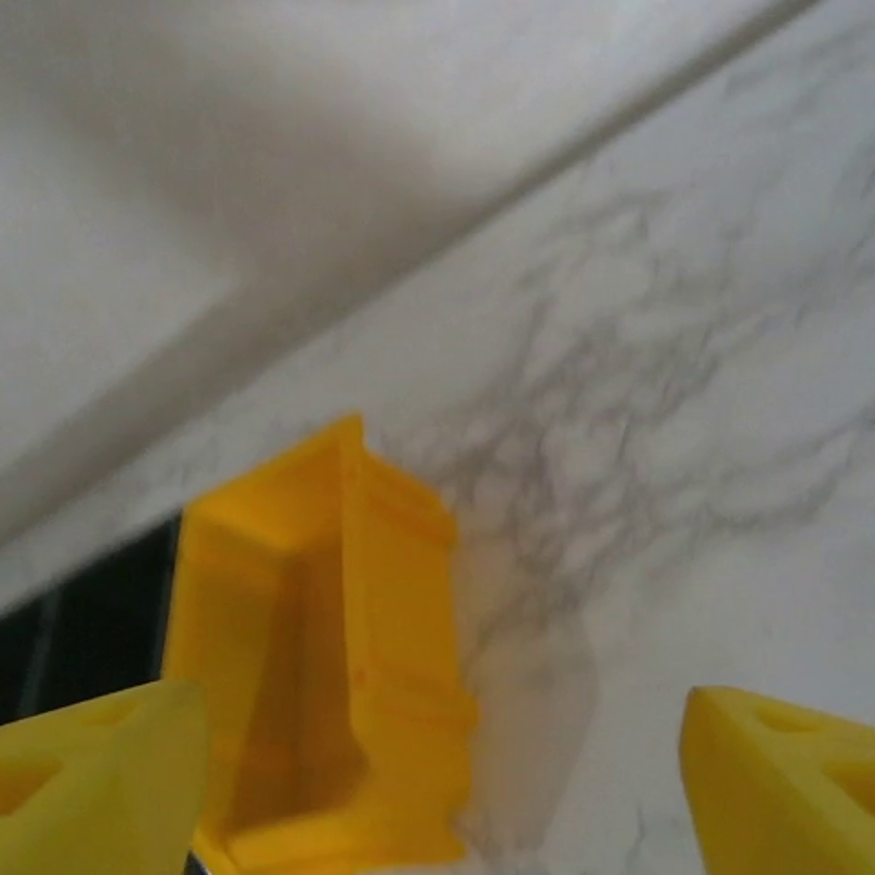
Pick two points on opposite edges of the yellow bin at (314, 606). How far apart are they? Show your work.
Actual span ≈ 13.2 cm
Opposite edges: (165, 665), (455, 633)
Span in pixels = √((455 − 165)² + (665 − 633)²) = 292 px
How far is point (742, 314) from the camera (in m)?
0.319
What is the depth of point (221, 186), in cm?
44.2
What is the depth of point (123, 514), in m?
0.587
